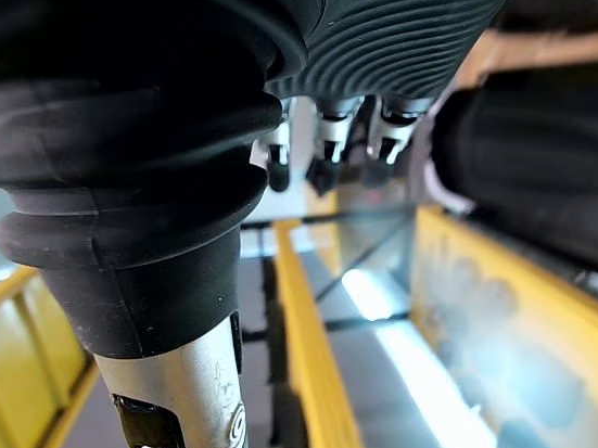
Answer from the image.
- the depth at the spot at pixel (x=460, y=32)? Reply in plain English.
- I'd say 0.069 m.
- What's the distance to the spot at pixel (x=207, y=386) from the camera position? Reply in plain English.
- Close to 0.083 m.
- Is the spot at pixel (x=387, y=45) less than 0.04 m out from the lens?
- nope
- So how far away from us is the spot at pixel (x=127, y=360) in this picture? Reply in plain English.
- Roughly 0.071 m.
